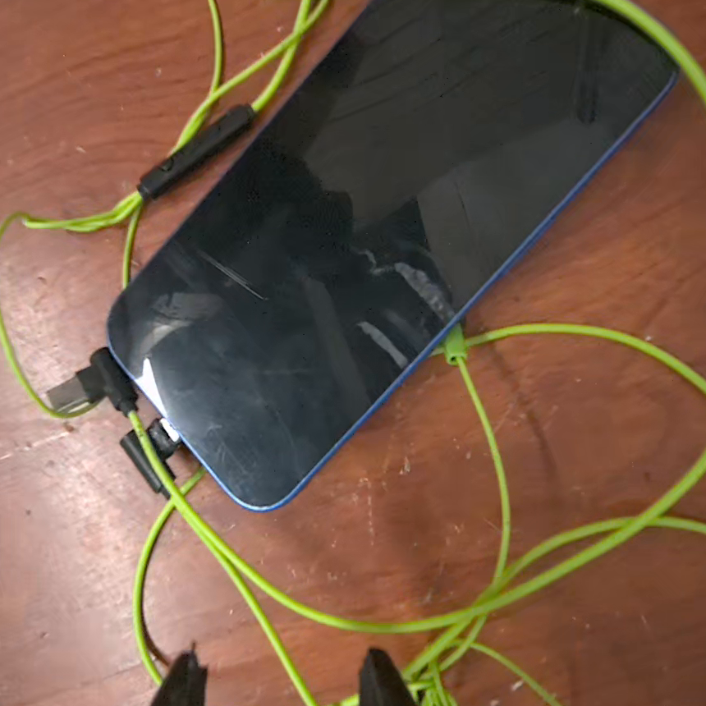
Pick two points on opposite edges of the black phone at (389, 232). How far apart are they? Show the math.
Actual size ≈ 6.8 cm
Edge pixels: (267, 122), (473, 308)
Apparent size = √((473 - 267)² + (308 - 122)²) = 278 px
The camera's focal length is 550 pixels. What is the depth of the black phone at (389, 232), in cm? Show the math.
Depth = focal length × actual size / apparent size = 550 × 6.8 / 278 = 13.5 cm
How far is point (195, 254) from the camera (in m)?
0.146
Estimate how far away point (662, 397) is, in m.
0.144
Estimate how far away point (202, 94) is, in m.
0.154
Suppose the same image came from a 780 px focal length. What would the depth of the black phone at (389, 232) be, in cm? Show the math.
Depth = focal length × actual size / apparent size = 780 × 6.8 / 278 = 19.1 cm
